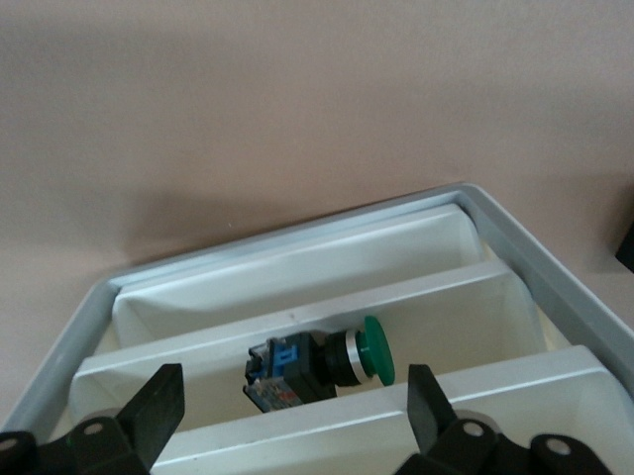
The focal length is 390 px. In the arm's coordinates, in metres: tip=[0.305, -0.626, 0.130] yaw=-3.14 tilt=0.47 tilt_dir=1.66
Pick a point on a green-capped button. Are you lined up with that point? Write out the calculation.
Green-capped button: pixel (321, 360)
Where the gripper would land: (296, 244)
Error right in the picture ≈ 0.012 m
Error up in the picture ≈ -0.020 m
Picture right, in the arm's axes = (cos(yaw), sin(yaw)) = (cos(-3.14), sin(-3.14)) = (-1.000, -0.002)
Picture up, in the arm's axes = (-sin(yaw), cos(yaw)) = (0.002, -1.000)
Move = error right * picture right + error up * picture up = 0.012 * (-1.000, -0.002) + (-0.020) * (0.002, -1.000) = (-0.012, 0.020) m
New position = tip + move = (0.305, -0.626) + (-0.012, 0.020) = (0.293, -0.606) m
Length of the move = sqrt((-0.012)^2 + 0.020^2) = 0.023 m
Lined up (within 0.02 m)? 0.023 >= 0.02, so no
